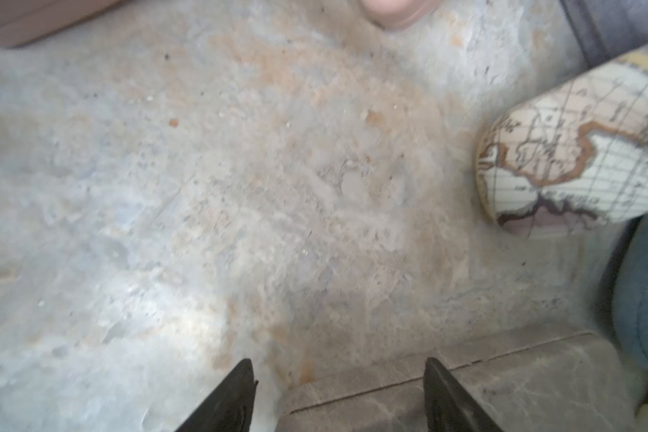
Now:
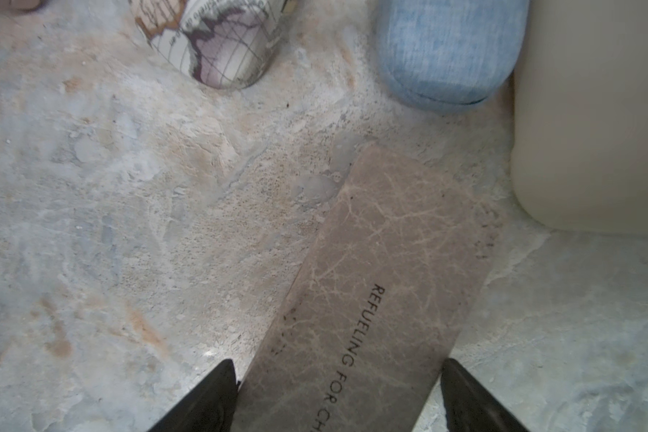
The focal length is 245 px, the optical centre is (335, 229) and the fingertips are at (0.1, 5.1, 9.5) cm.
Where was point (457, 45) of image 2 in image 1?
out of view
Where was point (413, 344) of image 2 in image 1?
out of view
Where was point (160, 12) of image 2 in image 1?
[533, 165]
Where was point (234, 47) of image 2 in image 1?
[561, 230]
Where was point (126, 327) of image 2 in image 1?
[293, 373]
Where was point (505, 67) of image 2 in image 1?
out of view
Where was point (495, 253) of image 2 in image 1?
out of view
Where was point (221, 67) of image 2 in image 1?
[535, 231]
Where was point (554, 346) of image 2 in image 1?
out of view
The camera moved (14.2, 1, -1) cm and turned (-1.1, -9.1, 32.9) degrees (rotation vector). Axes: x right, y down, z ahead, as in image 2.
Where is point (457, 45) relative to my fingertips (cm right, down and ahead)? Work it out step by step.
Same point in image 1: out of view, so can't triangulate
Depth by eye ≈ 9.8 cm
Right of the camera ≈ 4.9 cm
Down from the camera ≈ -6.9 cm
Offset = (right, down, depth) - fingertips = (4.9, -6.9, 9.8) - (0.1, 5.1, 9.5) = (4.8, -12.0, 0.3) cm
Would the fingertips close on that exact spot? no
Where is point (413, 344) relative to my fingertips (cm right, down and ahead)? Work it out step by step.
Same point in image 1: out of view, so can't triangulate
Depth by eye ≈ 9.0 cm
Right of the camera ≈ 2.8 cm
Down from the camera ≈ 3.9 cm
Offset = (right, down, depth) - fingertips = (2.8, 3.9, 9.0) - (0.1, 5.1, 9.5) = (2.7, -1.2, -0.5) cm
Would the fingertips close on that exact spot? maybe
